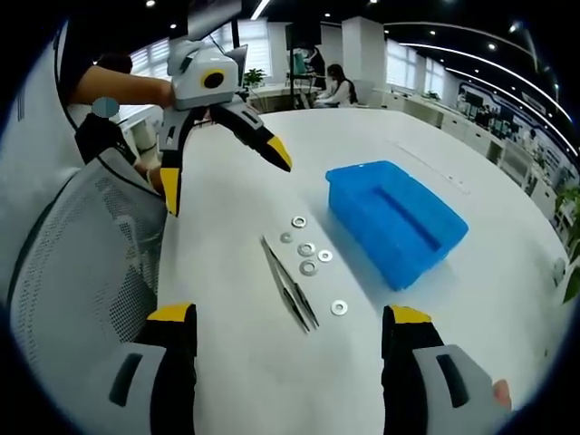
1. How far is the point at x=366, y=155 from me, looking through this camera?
40.1 centimetres
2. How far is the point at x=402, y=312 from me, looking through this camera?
8.8 centimetres
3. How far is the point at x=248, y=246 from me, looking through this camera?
22.3 centimetres
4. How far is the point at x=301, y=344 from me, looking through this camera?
14.1 centimetres
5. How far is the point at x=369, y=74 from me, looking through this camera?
302.4 centimetres
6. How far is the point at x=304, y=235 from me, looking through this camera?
23.4 centimetres
